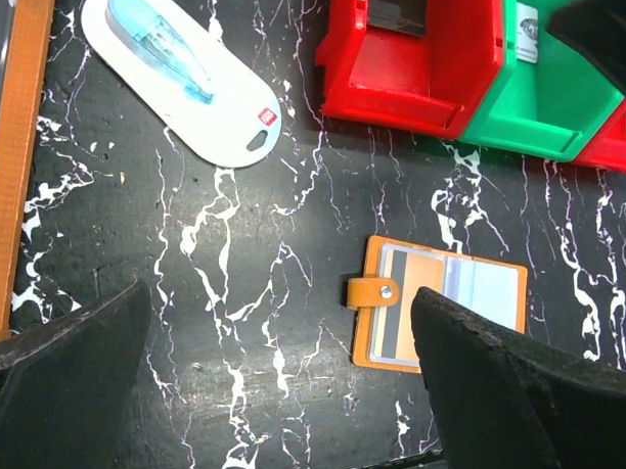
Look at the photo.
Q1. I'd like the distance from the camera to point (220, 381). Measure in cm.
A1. 31.0 centimetres.

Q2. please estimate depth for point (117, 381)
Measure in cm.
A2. 11.7 centimetres.

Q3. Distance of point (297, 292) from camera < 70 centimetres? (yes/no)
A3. Yes.

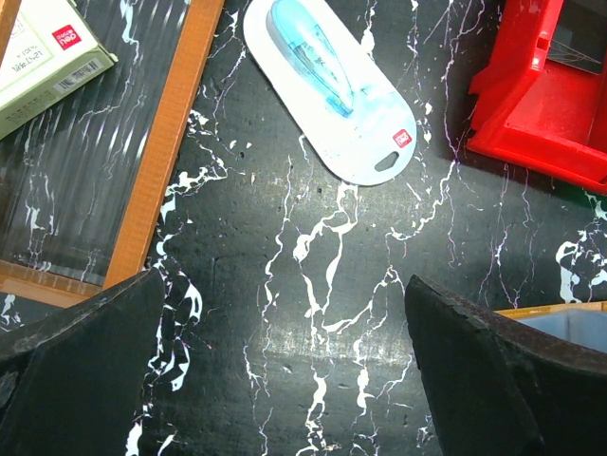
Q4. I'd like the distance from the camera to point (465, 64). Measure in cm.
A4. 32.9 centimetres.

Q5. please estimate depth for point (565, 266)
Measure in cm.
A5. 33.8 centimetres.

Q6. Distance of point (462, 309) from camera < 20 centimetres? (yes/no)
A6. Yes.

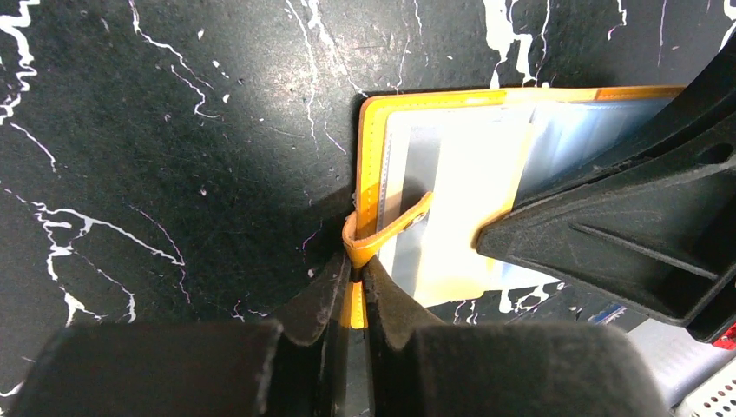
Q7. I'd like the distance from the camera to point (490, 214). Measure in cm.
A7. 15.6 centimetres.

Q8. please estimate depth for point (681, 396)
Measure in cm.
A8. 59.9 centimetres.

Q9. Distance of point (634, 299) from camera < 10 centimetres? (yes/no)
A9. No.

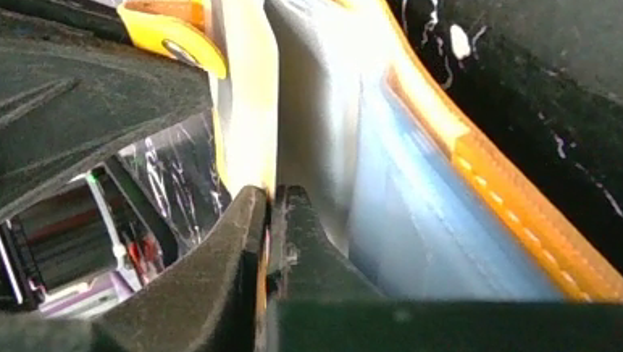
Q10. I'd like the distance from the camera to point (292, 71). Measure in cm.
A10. 12.4 centimetres.

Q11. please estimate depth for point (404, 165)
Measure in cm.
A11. 9.8 centimetres.

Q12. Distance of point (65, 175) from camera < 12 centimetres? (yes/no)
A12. No.

